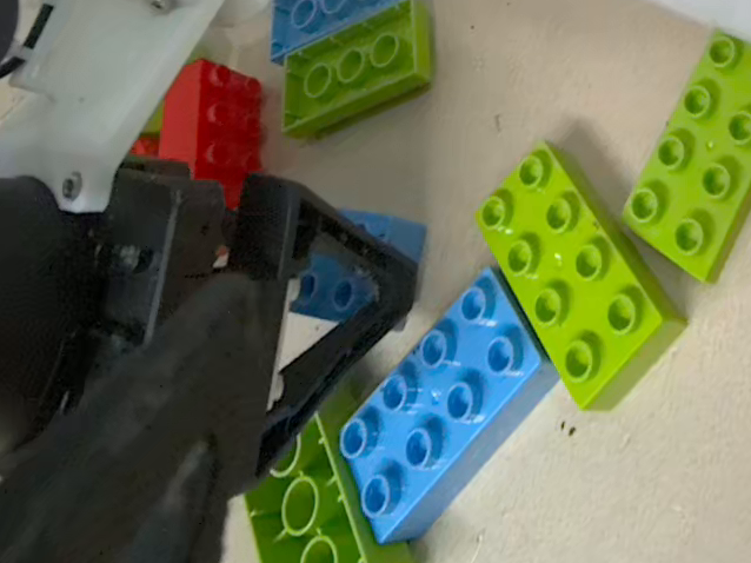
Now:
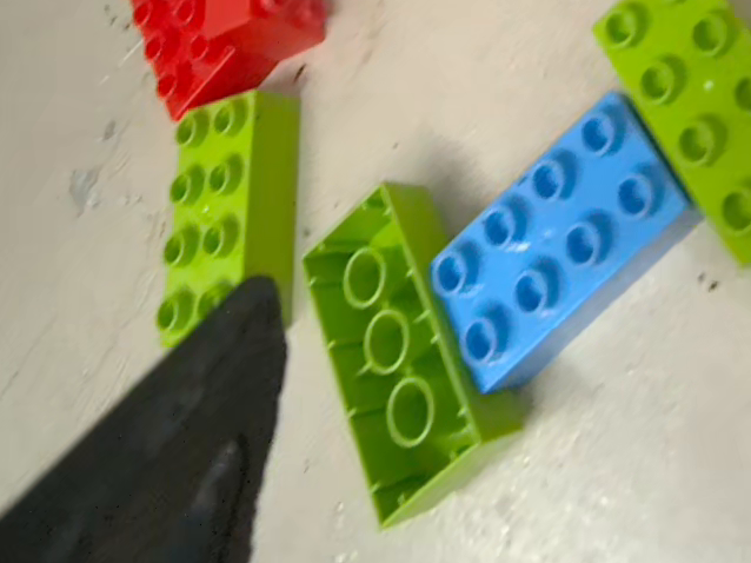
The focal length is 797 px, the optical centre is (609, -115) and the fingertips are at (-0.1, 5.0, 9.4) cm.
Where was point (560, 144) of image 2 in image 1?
[445, 315]
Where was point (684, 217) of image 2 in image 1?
[542, 371]
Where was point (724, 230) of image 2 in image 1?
[568, 379]
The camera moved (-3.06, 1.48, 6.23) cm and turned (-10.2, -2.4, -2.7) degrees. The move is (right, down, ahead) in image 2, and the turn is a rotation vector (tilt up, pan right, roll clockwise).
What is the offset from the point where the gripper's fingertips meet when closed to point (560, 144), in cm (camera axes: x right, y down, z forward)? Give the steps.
Same point in image 1: (445, 315)
Lens distortion: small
Corrected for the turn = (445, 315) rotated by (10.2, 2.4, 2.7) degrees = (475, 137)
Shift in x = 475 - 560 = -85 px
Pixels from centre = 475 - 609 = -134 px
Depth = (focal length × move right - pixels from centre × move ahead) / shift = (797 × (-3.06) - (-134) × 6.23) / (-85) = (-2438.82 - (-834.82)) / (-85) = -1604 / (-85) = 18.9 cm
Right of the camera ≈ -1.2 cm
Down from the camera ≈ 5.7 cm
Offset = (right, down, depth) - fingertips = (-1.2, 5.7, 18.9) - (-0.1, 5.0, 9.4) = (-1.1, 0.7, 9.5) cm
Between the fingers? no
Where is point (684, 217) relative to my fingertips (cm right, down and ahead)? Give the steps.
Same point in image 1: (542, 371)
Lens distortion: small
Corrected for the turn = (542, 371) rotated by (10.2, 2.4, 2.7) degrees = (562, 190)
Shift in x = 562 - 684 = -122 px
Pixels from centre = 562 - 609 = -47 px
Depth = (focal length × move right - pixels from centre × move ahead) / shift = (797 × (-3.06) - (-47) × 6.23) / (-122) = (-2438.82 - (-292.81)) / (-122) = -2146.01 / (-122) = 17.6 cm
Right of the camera ≈ 1.7 cm
Down from the camera ≈ 6.9 cm
Offset = (right, down, depth) - fingertips = (1.7, 6.9, 17.6) - (-0.1, 5.0, 9.4) = (1.8, 1.9, 8.2) cm
Between the fingers? no
